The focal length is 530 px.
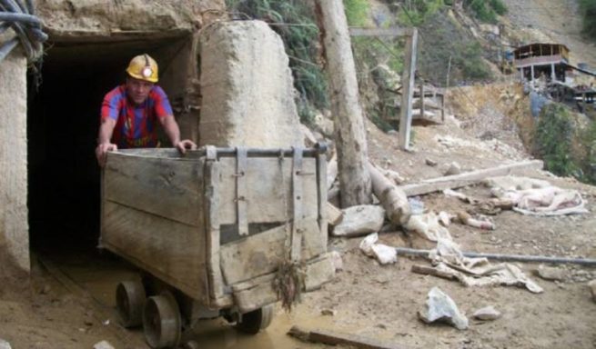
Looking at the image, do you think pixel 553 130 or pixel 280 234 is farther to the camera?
pixel 553 130

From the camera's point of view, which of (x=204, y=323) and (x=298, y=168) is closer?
(x=298, y=168)

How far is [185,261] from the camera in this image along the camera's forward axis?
10.1 ft

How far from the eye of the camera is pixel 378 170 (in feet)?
24.7

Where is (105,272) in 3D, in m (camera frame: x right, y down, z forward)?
(-1.92, 0.97, 5.32)

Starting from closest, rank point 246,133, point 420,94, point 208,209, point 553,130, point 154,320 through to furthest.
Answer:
point 208,209, point 154,320, point 246,133, point 420,94, point 553,130

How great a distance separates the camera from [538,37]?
36906 mm

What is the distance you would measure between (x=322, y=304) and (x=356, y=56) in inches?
323

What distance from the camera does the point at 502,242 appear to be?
6078 mm

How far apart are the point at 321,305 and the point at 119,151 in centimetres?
219

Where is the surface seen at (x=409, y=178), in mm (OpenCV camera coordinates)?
(1790, 65, 8555)

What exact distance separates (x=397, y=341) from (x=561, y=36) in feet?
137

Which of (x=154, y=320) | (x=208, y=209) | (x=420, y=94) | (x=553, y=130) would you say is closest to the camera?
(x=208, y=209)

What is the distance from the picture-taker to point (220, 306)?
9.54 feet

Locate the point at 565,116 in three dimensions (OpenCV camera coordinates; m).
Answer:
(11.39, -2.46, 22.77)

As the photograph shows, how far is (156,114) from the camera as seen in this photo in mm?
4680

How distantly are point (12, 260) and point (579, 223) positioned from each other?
20.2 feet

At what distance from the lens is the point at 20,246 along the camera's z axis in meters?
4.12

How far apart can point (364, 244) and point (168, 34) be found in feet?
9.73

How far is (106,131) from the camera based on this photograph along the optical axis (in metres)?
4.22

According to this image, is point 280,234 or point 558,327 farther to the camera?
point 558,327

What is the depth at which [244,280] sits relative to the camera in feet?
9.93

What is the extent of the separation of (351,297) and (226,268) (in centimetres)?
226
